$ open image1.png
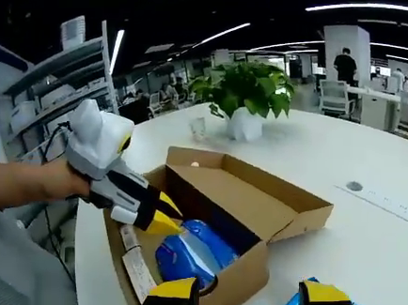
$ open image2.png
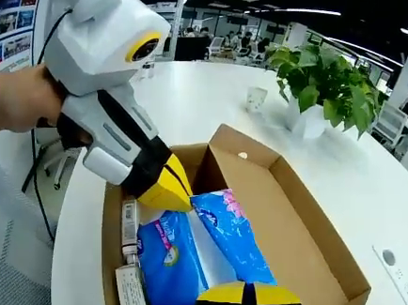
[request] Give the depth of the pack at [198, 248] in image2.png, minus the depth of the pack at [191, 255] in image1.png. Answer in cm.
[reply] -8
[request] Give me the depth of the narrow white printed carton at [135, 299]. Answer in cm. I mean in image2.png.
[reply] 14
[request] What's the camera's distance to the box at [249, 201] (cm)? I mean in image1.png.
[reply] 31
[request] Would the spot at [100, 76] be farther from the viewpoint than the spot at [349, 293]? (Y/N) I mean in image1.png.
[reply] Y
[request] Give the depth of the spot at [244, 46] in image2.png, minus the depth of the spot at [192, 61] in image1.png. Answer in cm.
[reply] -81
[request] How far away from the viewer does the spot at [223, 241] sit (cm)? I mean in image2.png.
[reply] 14
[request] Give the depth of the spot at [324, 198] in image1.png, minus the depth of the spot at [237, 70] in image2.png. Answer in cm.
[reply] -99
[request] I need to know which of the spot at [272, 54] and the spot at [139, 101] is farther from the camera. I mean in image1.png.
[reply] spot at [272, 54]
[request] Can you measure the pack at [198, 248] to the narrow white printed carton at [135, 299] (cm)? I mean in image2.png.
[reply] 9
